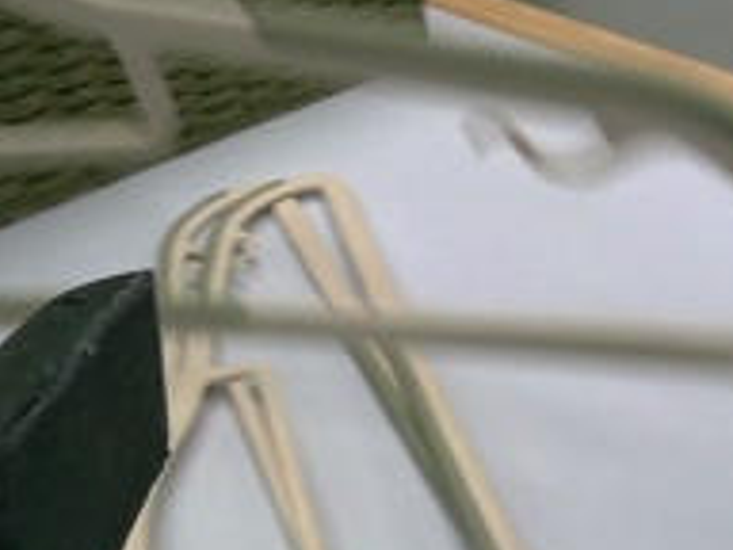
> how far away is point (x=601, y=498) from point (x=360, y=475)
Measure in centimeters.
8.2 cm
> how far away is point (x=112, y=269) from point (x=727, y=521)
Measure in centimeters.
28.2 cm
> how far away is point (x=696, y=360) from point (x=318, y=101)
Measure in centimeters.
29.1 cm
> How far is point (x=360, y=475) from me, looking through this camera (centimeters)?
28.9 cm
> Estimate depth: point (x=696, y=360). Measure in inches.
12.6 in
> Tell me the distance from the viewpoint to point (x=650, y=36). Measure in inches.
63.7 in
